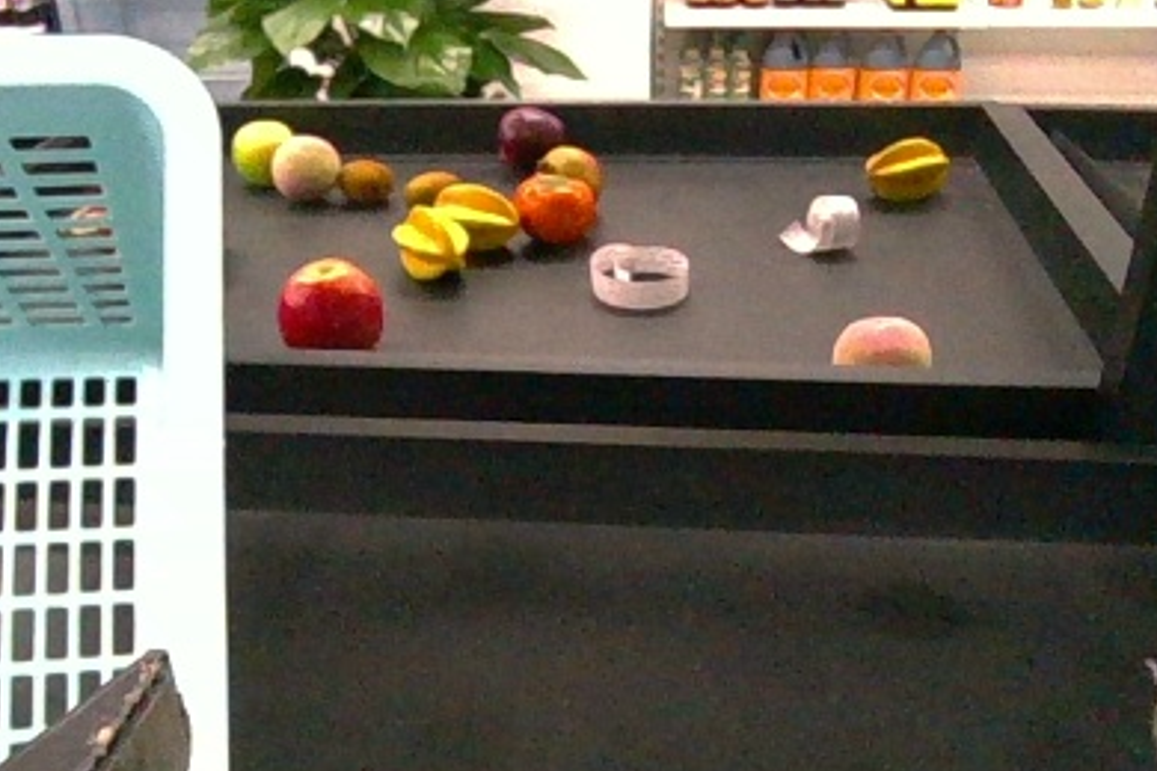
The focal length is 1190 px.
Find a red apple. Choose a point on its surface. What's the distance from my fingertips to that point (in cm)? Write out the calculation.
Where the fingertips would meet: at (643, 680), depth ≈ 10.0 cm
Red apple: at (327, 303), depth ≈ 106.1 cm
Ahead = object depth - fingertip depth = 106.1 - 10.0 = 96.1 cm
Right of the fingertips ≈ -20.8 cm
Down from the fingertips ≈ -12.2 cm
Total distance = √(ahead² + right² + down²) = √(96.1² + (-20.8)² + (-12.2)²) = 99.1 cm
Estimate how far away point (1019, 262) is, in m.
1.217
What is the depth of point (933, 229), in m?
1.307
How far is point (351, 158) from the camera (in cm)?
162.9
